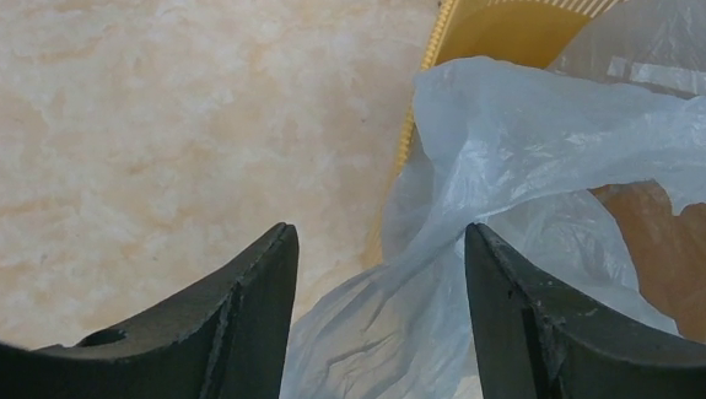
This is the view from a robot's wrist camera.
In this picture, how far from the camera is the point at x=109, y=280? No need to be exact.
~18 inches
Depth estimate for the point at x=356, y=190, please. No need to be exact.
~20 inches
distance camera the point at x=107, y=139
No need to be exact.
~19 inches
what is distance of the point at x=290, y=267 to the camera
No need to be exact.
~5 inches
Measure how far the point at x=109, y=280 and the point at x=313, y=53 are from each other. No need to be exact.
~11 inches
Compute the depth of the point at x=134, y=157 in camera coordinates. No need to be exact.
~19 inches
